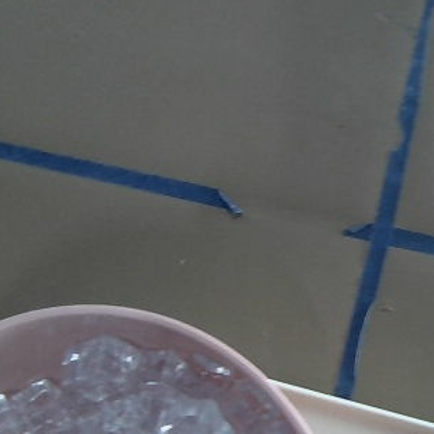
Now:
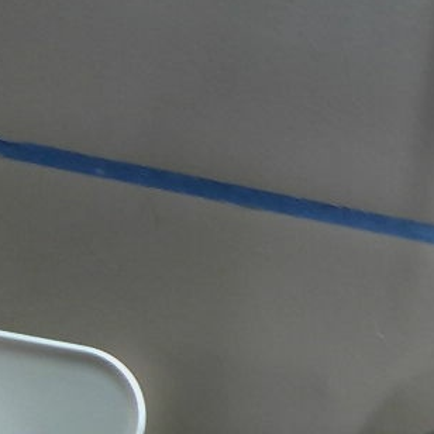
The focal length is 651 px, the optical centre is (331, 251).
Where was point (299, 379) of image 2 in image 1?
out of view
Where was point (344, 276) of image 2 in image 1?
out of view
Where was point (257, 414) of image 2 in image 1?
out of view
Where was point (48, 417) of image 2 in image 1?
out of view
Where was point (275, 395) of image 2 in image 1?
out of view
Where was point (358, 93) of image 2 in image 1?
out of view
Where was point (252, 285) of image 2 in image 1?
out of view
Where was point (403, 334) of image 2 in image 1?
out of view
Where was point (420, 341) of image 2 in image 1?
out of view
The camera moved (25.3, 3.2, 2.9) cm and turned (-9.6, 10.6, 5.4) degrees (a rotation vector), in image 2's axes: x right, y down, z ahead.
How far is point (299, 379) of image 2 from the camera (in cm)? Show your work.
Match in image 1: out of view, so can't triangulate
Depth ≈ 32.6 cm
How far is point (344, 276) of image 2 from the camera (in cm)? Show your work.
Match in image 1: out of view, so can't triangulate
Depth ≈ 32.8 cm
